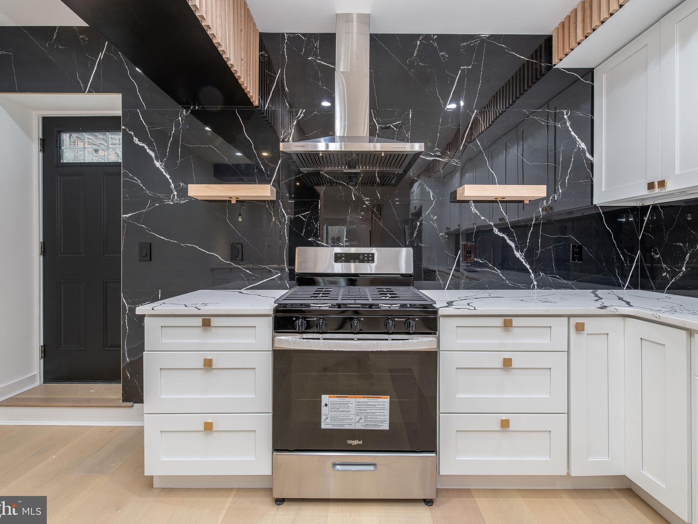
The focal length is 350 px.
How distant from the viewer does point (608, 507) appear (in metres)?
1.54

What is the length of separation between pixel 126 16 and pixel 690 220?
286cm

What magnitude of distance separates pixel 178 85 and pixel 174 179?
558 millimetres

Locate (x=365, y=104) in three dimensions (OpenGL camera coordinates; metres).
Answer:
(0.10, 0.91, -2.05)

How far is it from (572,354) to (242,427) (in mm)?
1522

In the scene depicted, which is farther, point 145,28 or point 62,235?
point 62,235

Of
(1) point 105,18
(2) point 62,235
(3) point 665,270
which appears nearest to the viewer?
(1) point 105,18

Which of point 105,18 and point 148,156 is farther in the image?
point 148,156

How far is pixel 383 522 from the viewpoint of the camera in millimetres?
1465

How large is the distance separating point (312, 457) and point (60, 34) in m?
2.94

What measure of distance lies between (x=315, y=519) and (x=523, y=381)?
1080 mm

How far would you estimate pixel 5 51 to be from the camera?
2.29m

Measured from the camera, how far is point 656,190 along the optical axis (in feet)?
5.53

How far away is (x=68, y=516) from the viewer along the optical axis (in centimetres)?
151

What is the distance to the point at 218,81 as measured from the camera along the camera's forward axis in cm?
196

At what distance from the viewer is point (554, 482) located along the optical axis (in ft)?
5.47

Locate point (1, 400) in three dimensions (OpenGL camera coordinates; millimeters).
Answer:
(-2224, -890, -2305)

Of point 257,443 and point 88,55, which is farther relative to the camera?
point 88,55

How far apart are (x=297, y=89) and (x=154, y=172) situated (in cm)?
106

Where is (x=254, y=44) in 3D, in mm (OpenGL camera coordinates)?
(-557, 1283, -2109)

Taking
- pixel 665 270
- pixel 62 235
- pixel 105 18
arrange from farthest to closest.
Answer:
pixel 62 235
pixel 665 270
pixel 105 18

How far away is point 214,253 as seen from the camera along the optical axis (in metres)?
2.30

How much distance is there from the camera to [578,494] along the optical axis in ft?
5.35
